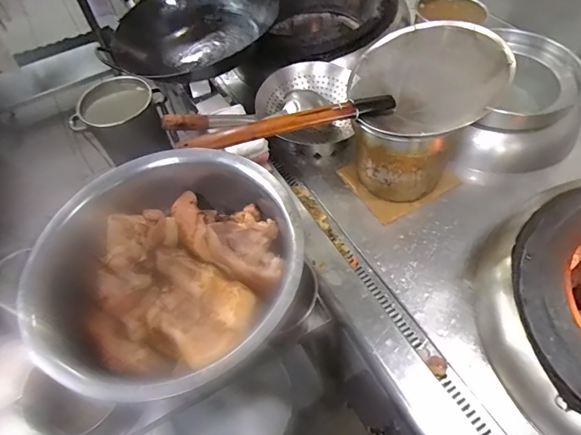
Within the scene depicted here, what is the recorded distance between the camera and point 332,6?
1189 millimetres

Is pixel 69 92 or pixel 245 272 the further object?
pixel 69 92

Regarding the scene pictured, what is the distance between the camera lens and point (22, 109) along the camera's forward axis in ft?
7.248

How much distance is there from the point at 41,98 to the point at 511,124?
2.340 metres

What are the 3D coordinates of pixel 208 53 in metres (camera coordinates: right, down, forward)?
(-0.227, -0.456, 1.101)

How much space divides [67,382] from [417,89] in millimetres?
767

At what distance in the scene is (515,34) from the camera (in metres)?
0.923

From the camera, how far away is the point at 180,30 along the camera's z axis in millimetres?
1042

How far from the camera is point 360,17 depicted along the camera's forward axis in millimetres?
1151

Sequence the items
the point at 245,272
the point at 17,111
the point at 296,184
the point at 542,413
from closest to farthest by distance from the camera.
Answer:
the point at 245,272, the point at 542,413, the point at 296,184, the point at 17,111

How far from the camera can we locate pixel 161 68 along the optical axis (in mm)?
1060

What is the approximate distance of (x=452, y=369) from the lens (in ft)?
2.244

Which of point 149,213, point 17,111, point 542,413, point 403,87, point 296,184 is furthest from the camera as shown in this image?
point 17,111

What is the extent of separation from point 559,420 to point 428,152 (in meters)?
0.515

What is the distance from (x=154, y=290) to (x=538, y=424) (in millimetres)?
635

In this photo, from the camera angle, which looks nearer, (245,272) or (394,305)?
(245,272)

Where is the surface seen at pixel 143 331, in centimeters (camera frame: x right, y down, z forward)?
(-21.0, 16.3, 56.8)

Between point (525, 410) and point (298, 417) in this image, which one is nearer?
point (525, 410)

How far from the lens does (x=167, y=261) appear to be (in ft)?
1.985

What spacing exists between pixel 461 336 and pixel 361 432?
0.594m

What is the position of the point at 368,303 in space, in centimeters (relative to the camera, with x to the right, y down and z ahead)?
(13.7, 15.2, 69.7)

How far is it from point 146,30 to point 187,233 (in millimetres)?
789

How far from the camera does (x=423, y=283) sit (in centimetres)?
77.4
